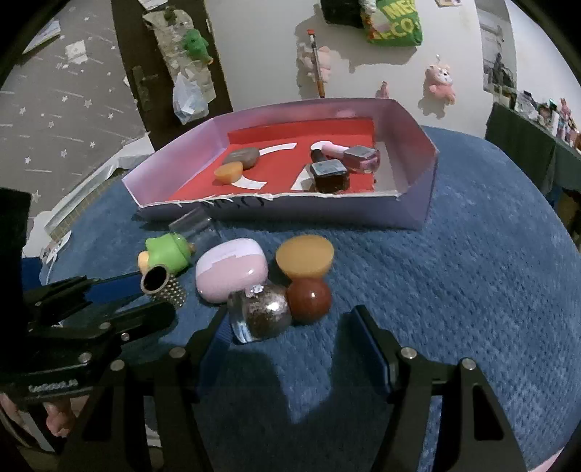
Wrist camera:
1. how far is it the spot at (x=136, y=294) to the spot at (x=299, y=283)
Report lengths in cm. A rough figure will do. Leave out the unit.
15
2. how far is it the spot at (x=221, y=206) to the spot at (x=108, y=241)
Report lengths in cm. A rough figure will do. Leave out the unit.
23
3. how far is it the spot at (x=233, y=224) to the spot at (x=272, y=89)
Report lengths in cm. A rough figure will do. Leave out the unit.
147
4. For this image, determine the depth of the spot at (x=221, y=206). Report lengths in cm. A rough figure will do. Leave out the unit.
18
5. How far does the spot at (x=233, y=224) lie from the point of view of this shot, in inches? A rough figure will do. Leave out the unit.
8
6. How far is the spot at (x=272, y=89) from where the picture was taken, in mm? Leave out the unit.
1204
